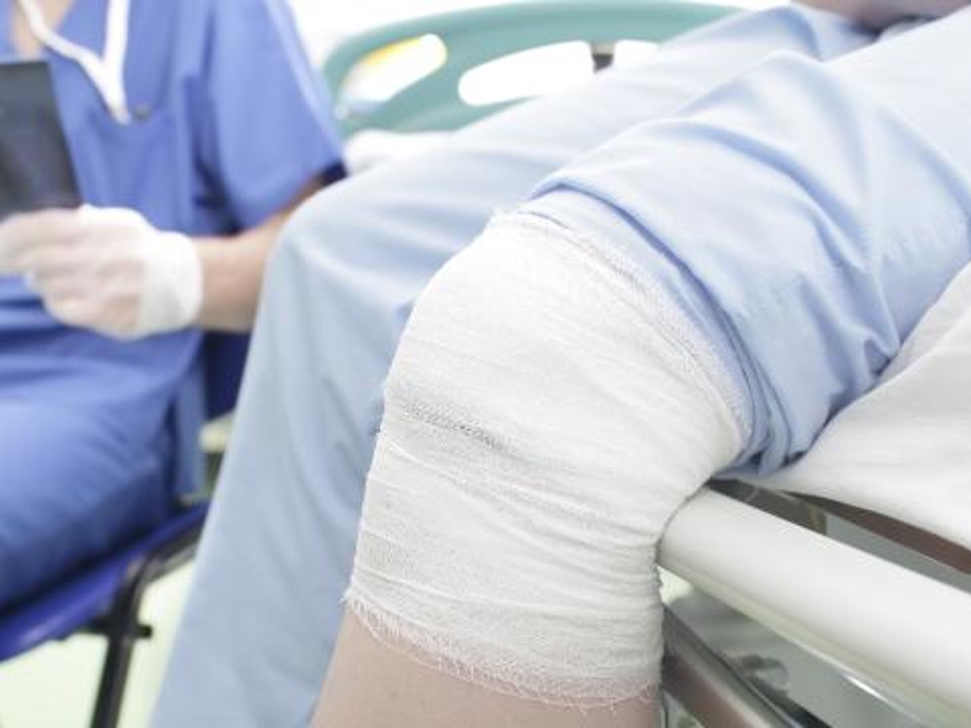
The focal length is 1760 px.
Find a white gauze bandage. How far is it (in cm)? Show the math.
Position in the image: (537, 470)
Endpoints: (496, 688), (577, 239)
Size in the image = √((577 − 496)² + (688 − 239)²) = 456 px
Physical size ≈ 21.0 cm
Distance = focal length × physical size / size in the image = 1760 × 21.0 / 456 = 81.1 cm
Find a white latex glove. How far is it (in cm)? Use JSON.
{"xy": [102, 269], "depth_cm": 131.7}
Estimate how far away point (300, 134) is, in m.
1.406
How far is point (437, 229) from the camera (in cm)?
107.0
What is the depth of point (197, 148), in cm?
144.7
